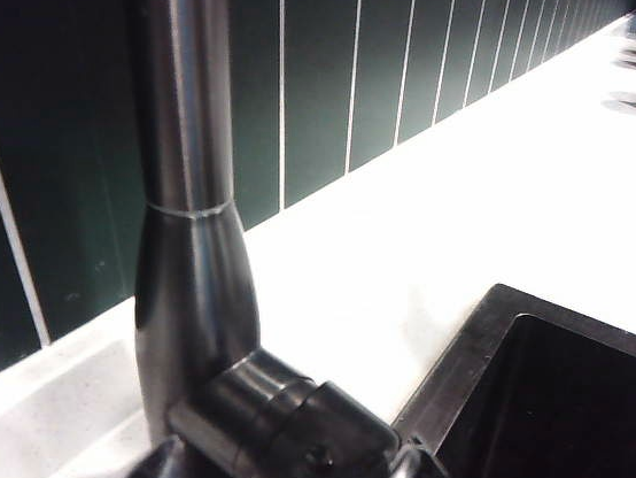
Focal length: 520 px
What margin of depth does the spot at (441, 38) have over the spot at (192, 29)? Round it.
Around 0.32 m
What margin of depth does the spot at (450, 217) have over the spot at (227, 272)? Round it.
Around 0.30 m
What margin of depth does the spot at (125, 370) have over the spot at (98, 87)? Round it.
Around 0.04 m
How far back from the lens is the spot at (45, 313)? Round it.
Around 0.21 m
